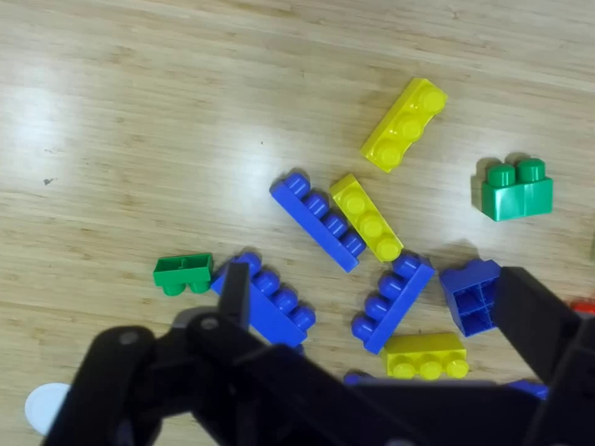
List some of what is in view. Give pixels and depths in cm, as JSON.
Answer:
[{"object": "blue block", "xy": [462, 288], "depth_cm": 50.2}]

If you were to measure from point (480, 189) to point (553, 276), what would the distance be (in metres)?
0.15

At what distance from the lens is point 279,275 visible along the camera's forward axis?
55.7 centimetres

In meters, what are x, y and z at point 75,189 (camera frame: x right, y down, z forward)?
(-0.250, -0.038, 0.509)

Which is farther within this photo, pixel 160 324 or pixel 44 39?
pixel 160 324

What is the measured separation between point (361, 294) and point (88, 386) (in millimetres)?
497

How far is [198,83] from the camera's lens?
47.5 centimetres

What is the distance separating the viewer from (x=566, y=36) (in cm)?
47.3

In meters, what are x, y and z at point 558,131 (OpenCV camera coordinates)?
(0.288, -0.101, 0.506)

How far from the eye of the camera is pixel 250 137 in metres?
0.50

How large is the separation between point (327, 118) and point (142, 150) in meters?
0.20

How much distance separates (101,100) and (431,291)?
439 mm

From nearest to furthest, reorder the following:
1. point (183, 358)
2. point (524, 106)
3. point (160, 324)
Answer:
point (183, 358) → point (524, 106) → point (160, 324)

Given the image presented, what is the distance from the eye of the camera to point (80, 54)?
0.46m

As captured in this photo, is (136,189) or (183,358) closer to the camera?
(183,358)

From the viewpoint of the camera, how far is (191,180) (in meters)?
0.51

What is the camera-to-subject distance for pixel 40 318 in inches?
22.18

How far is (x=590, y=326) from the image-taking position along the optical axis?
11.9cm
